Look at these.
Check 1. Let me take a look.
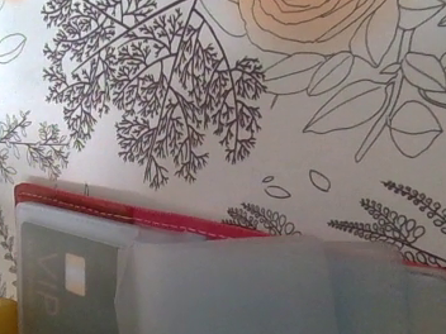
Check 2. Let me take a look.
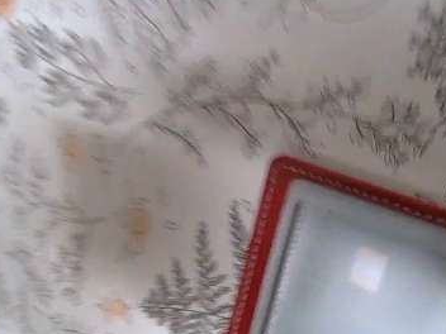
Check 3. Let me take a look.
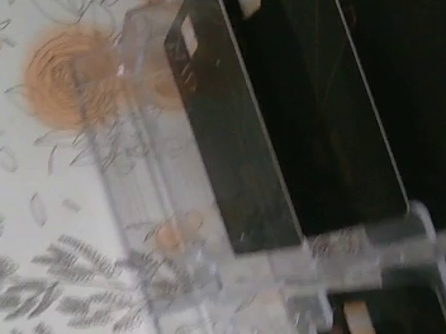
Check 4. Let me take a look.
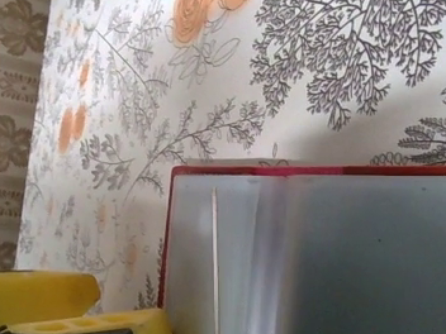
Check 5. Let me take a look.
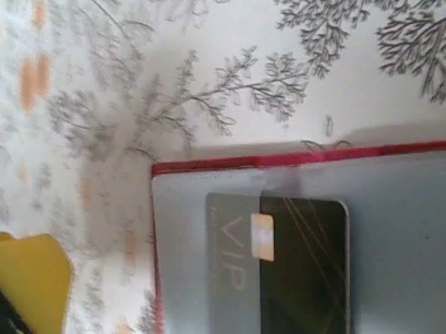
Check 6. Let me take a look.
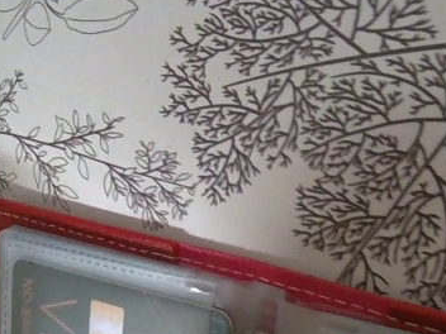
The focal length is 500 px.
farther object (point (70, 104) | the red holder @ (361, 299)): Point (70, 104).
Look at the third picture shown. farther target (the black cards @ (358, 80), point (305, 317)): Point (305, 317).
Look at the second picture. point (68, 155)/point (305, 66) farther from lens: Point (68, 155).
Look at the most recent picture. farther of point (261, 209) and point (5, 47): Point (5, 47).
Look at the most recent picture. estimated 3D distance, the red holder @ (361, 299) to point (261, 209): 24 millimetres.
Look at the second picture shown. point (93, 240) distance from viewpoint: 228 millimetres.
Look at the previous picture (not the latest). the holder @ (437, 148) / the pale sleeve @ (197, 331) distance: 96 millimetres.
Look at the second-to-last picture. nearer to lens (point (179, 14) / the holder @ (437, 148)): The holder @ (437, 148).
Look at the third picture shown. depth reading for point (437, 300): 120 millimetres.
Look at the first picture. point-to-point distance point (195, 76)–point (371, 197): 51 millimetres.
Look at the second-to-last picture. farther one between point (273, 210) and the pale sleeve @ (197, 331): The pale sleeve @ (197, 331).
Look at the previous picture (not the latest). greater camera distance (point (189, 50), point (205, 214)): Point (189, 50).
